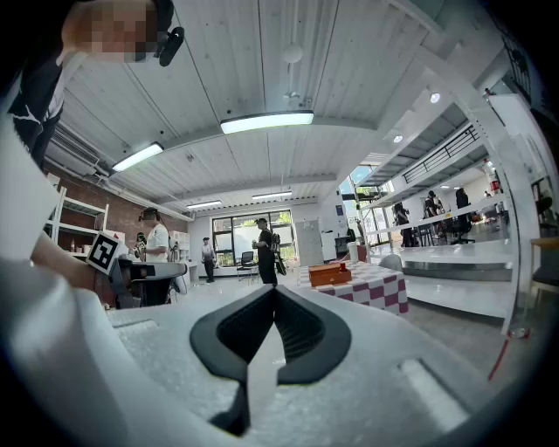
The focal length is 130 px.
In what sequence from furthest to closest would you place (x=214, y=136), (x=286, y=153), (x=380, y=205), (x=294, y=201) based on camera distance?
(x=294, y=201), (x=286, y=153), (x=380, y=205), (x=214, y=136)

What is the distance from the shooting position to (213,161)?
2.453m

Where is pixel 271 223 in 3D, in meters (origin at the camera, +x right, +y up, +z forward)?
(-0.243, -0.078, 4.954)

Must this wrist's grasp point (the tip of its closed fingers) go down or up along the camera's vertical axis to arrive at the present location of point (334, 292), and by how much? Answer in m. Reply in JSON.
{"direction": "down", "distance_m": 0.301}

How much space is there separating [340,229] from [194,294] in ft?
18.032

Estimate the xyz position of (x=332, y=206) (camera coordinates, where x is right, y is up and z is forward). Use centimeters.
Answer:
(231.2, 61.5, 533.0)

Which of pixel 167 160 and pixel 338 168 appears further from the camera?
pixel 338 168

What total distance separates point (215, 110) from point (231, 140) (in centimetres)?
63.6

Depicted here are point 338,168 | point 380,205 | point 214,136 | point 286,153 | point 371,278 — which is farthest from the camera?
point 338,168

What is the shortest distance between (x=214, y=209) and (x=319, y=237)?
4132mm

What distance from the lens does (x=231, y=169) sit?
2876 millimetres

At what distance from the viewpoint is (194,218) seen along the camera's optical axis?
4738mm

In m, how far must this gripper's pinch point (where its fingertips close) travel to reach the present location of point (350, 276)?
0.746

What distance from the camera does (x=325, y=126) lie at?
171.5 centimetres

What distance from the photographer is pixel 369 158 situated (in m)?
6.101

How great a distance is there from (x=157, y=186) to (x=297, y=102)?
3.804 metres

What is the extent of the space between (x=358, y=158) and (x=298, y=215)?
296.1 cm

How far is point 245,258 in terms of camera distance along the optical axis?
4.468m

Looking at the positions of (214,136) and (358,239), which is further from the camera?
(358,239)

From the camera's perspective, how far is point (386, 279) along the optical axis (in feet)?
1.763

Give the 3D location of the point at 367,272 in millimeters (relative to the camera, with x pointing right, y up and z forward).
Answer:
(574, -333, 721)

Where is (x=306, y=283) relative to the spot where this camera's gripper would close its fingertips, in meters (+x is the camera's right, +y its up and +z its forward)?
(0.186, -0.339, 0.669)

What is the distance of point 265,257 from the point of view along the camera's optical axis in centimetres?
241.2

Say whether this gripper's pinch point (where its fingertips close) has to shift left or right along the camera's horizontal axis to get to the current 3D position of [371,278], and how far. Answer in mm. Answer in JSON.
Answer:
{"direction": "right", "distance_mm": 521}

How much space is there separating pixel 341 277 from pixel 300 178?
130.27 inches

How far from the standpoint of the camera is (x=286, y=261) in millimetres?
4687
